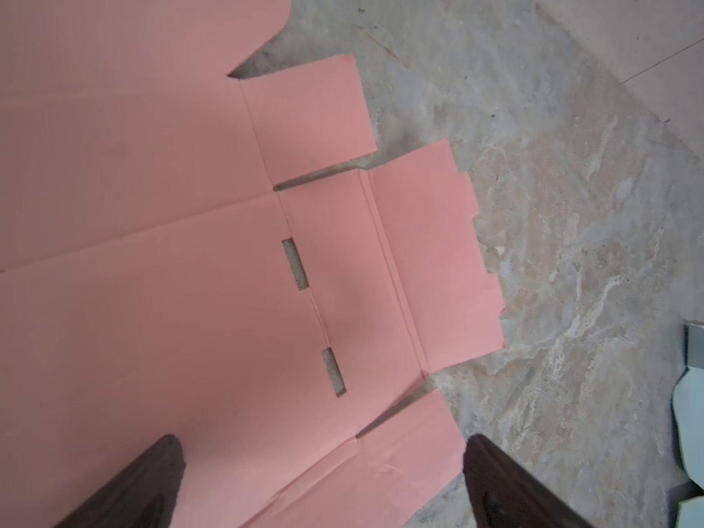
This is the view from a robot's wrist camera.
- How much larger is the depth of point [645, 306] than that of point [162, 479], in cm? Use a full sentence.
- Taking point [162, 479] as the reference, point [645, 306] is farther away by 20 centimetres.
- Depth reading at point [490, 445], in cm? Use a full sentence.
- The distance between the lens and point [490, 445] is 8 centimetres.
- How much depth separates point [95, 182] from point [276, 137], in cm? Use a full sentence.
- Taking point [95, 182] as the reference, point [276, 137] is farther away by 3 centimetres.
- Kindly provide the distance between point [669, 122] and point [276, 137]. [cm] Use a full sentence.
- Measured in 3D, the distance from point [669, 122] to point [276, 137] is 42 centimetres.
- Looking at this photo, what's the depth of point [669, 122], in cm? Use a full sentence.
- The photo places point [669, 122] at a depth of 34 centimetres.
